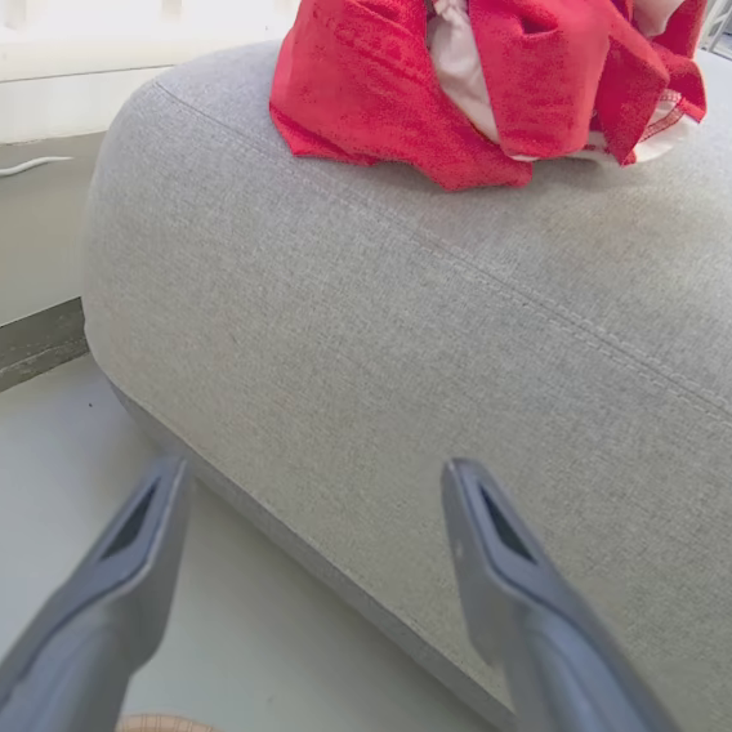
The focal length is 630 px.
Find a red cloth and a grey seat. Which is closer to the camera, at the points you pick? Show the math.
Red cloth: pixel (579, 75), depth ≈ 25.7 cm
Grey seat: pixel (647, 333), depth ≈ 28.4 cm
Depths: 25.7 < 28.4
Answer: red cloth
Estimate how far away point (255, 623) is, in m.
0.501
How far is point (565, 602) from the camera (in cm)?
8.2
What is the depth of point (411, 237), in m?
0.317
